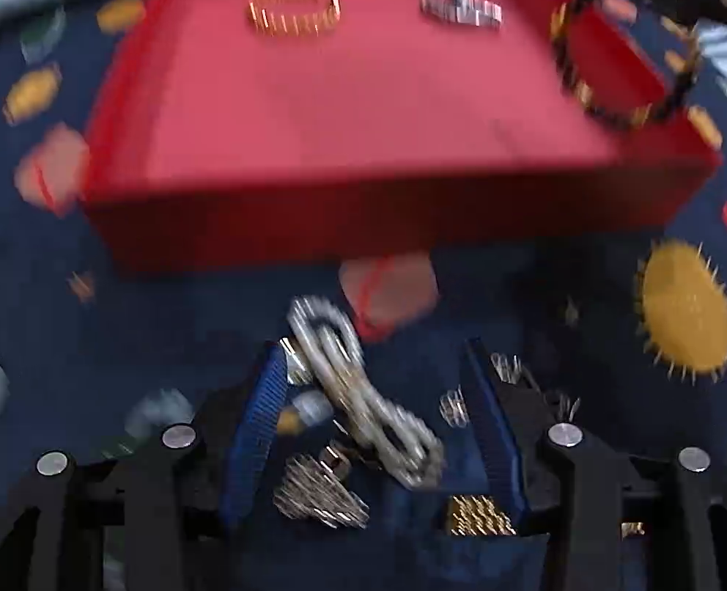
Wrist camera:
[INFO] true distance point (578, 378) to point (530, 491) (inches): 3.7
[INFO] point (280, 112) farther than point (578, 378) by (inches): 1.7
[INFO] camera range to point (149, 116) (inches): 6.7
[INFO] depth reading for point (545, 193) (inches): 5.5
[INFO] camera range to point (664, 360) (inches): 6.1
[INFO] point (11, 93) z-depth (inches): 7.5
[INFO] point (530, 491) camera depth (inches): 2.7
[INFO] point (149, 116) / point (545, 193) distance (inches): 6.5
